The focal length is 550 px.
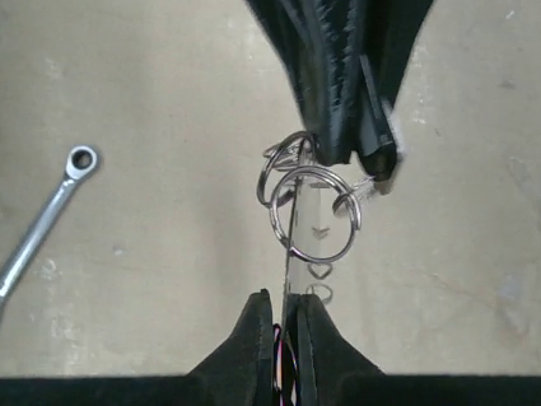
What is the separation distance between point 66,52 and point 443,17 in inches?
10.35

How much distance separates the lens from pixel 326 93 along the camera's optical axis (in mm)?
127

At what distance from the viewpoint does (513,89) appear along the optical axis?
38.4cm

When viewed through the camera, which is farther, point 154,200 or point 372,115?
point 154,200

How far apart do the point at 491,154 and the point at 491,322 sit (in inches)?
4.54

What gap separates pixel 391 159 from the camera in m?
0.13

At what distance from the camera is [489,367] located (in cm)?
36.4

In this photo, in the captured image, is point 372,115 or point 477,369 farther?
point 477,369

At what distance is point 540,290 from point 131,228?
10.96 inches

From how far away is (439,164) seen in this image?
37.6 cm

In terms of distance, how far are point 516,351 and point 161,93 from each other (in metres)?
0.30

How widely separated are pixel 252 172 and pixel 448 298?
0.16 metres

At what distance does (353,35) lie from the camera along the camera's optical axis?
0.11 meters

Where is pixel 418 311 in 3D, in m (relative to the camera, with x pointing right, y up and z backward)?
(0.099, -0.072, -0.366)

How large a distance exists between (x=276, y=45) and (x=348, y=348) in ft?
0.28

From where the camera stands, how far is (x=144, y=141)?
371 millimetres

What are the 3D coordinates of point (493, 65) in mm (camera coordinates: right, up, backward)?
(159, 98, -385)

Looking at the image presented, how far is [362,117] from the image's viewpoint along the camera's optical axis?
13.2 cm

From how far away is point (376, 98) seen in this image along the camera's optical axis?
0.414 feet

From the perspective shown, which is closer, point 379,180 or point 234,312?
point 379,180

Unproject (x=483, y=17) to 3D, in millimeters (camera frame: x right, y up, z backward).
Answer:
(154, 134, -388)
